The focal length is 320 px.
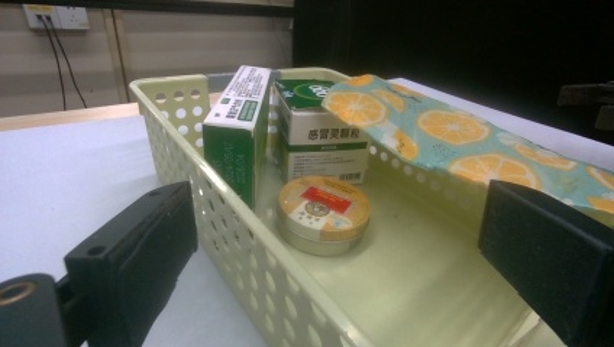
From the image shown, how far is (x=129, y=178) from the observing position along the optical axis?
0.278m

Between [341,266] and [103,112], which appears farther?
[103,112]

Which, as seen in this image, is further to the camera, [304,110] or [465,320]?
[304,110]

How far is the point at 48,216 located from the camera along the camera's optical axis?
229 millimetres

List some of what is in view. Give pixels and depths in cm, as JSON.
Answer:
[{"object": "round tin", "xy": [323, 214], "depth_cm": 22.4}]

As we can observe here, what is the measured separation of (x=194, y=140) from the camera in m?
0.296

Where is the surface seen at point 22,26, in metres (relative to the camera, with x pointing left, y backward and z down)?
(0.977, -1.074, -0.506)

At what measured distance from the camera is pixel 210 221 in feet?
0.581

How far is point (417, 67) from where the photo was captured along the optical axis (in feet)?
3.655

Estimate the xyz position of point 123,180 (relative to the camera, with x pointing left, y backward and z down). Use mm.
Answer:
(162, -275, 5)

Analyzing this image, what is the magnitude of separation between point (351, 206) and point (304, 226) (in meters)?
0.043

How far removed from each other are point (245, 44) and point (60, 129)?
1.424 metres

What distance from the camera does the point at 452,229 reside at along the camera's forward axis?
10.40 inches

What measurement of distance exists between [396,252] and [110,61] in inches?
57.76

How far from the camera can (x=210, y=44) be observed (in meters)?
1.508

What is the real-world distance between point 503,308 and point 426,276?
0.163 feet

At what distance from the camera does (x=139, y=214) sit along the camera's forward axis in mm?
68

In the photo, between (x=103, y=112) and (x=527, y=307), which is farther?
(x=103, y=112)
